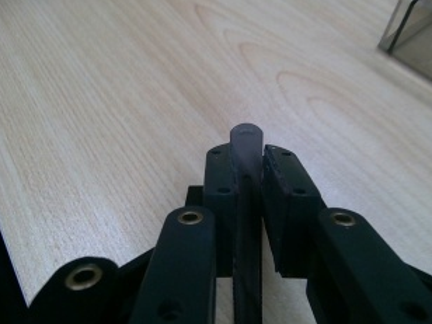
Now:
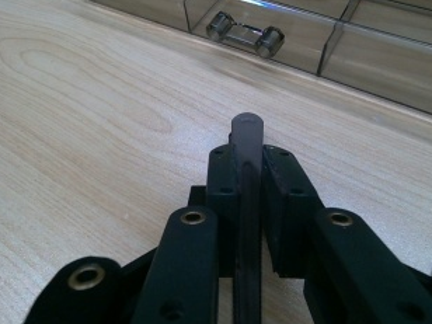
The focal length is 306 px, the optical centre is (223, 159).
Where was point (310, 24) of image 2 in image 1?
out of view
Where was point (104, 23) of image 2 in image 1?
[407, 90]
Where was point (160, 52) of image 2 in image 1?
out of view
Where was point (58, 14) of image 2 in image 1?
[346, 60]
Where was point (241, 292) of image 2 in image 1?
on the gripper
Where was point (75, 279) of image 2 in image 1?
on the gripper
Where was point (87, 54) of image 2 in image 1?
[392, 127]
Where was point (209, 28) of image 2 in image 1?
out of view
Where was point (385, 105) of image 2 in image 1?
out of view
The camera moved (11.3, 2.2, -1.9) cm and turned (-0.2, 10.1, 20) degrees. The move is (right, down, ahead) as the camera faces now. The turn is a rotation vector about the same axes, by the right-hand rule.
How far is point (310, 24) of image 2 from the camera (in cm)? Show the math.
Same point in image 1: out of view, so can't triangulate
Estimated depth ~ 15.5 cm
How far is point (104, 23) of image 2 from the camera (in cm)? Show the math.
Same point in image 1: (407, 90)
Lens distortion: small
Corrected for the turn = (407, 90) rotated by (0.2, -10.1, -20) degrees = (310, 49)
Parallax in x = 310 - 104 = 206 px
Pixels from centre = 310 - 223 = 87 px
Depth = (focal length * move right - pixels from centre * move ahead) / parallax = (306 * 11.3 - 87 * (-1.9)) / 206 = (3457.8 - (-165.3)) / 206 = 3623.1 / 206 = 17.6 cm
